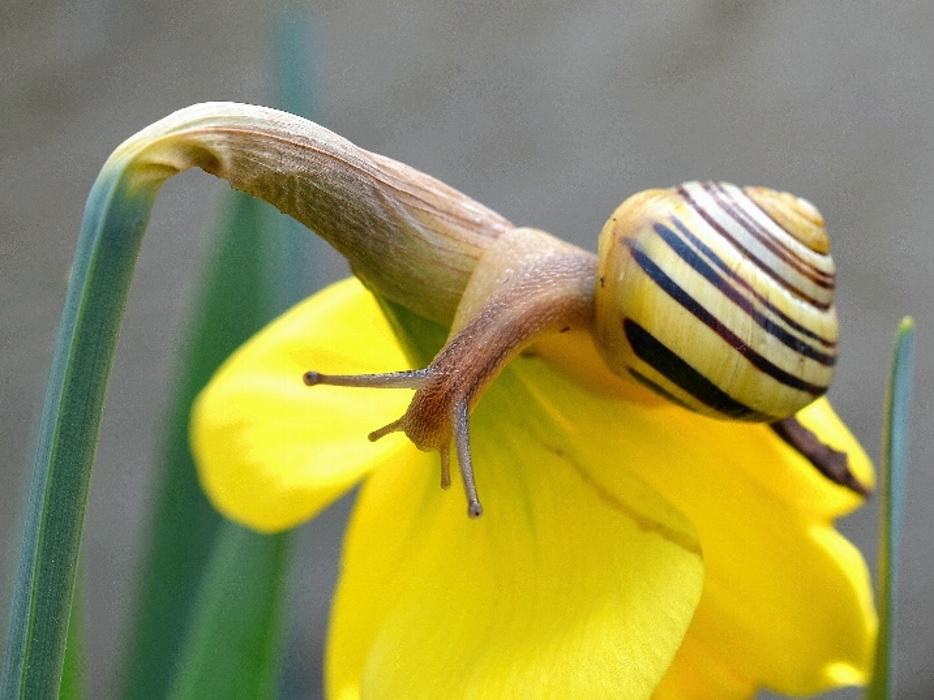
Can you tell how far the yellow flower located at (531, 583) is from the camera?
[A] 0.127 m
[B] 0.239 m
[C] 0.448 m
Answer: A
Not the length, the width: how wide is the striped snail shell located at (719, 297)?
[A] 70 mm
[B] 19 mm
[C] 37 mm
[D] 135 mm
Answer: B
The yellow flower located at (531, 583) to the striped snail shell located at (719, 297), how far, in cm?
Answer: 2.7 cm
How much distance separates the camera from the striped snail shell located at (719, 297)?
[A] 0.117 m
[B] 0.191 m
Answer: A
